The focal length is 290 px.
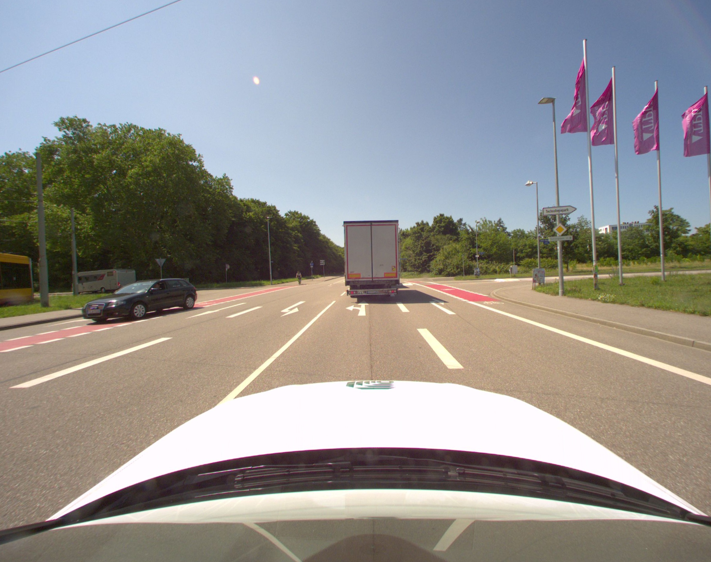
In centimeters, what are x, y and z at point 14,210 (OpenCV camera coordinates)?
(-5592, -1147, 4986)

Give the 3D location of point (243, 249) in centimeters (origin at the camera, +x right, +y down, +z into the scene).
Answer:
(-1987, -561, 5258)

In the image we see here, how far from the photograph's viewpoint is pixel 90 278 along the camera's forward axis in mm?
35887

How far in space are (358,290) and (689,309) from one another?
12089 millimetres

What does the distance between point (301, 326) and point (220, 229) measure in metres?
42.0

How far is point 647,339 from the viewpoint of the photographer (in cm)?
577

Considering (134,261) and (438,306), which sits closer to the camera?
(438,306)

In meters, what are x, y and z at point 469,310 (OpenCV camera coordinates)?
(4.10, 1.03, 10.41)

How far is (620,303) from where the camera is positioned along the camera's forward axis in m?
9.60

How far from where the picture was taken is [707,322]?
647 cm

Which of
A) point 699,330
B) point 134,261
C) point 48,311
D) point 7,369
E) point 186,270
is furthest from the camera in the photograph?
point 186,270

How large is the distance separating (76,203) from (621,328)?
2042 inches

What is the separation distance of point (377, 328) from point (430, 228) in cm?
5305

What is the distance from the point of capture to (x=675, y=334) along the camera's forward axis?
5.79 metres

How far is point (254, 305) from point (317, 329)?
6.88m

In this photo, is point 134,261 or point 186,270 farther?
point 186,270

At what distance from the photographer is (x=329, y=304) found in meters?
13.3

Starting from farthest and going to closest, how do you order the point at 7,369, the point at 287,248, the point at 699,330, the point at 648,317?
the point at 287,248 → the point at 648,317 → the point at 699,330 → the point at 7,369

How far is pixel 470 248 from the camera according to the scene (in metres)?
45.6

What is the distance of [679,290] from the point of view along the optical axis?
12.9m

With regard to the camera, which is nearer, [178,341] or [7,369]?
[7,369]

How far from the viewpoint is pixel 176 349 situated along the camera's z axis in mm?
6016

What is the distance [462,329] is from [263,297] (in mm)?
14129
